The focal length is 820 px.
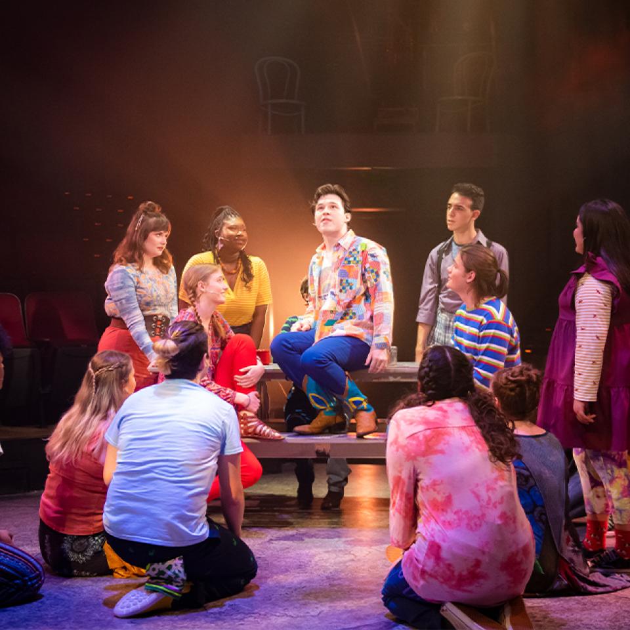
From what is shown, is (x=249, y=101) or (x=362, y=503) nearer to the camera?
(x=362, y=503)

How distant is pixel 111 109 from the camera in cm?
743

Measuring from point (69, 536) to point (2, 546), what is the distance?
42 cm

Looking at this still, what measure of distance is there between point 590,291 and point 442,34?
20.2ft

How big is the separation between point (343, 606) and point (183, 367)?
1.01 m

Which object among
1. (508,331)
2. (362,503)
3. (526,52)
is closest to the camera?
(508,331)

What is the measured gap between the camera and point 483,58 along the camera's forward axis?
805 centimetres

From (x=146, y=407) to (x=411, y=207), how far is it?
17.0 feet

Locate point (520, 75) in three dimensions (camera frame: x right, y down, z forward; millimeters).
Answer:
(1965, -2299, 7824)

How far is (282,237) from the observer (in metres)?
7.34

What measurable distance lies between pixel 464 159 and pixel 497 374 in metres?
4.77

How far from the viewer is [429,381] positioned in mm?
2549

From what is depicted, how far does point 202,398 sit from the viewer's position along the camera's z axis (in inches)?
112

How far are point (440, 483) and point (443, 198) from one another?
17.7 feet

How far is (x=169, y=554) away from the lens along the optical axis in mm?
2748

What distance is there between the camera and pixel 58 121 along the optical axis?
24.0 ft

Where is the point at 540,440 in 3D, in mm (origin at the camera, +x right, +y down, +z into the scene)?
(810, 449, 2934)

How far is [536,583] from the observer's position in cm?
289

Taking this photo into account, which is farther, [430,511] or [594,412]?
[594,412]

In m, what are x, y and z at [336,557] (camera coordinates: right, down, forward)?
(0.09, 1.04, 3.49)

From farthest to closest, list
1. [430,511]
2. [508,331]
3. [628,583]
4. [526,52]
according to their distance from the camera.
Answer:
[526,52] → [508,331] → [628,583] → [430,511]

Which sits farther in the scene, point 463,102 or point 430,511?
point 463,102

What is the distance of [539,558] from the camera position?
2.87 m
